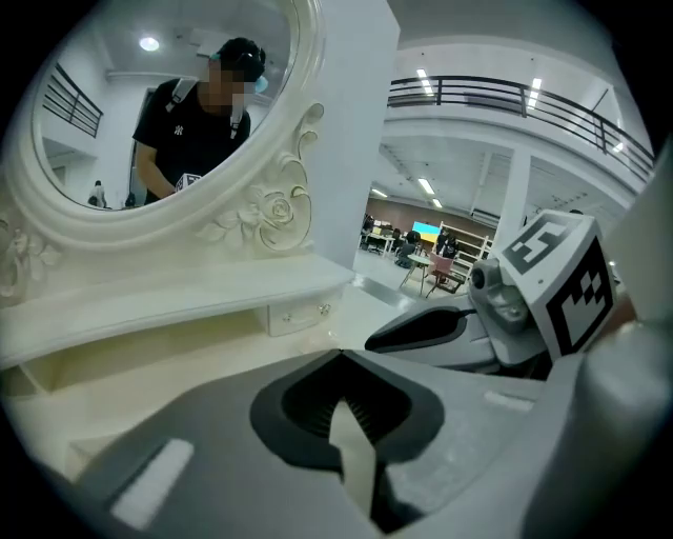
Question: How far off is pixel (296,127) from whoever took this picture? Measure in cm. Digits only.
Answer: 22.0

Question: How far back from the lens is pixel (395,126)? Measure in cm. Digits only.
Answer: 178.3

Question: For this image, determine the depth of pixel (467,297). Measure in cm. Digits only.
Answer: 12.6

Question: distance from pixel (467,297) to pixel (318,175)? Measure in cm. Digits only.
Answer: 36.5

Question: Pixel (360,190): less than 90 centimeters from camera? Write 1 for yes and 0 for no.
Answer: 1

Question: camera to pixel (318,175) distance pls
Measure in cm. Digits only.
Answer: 33.4

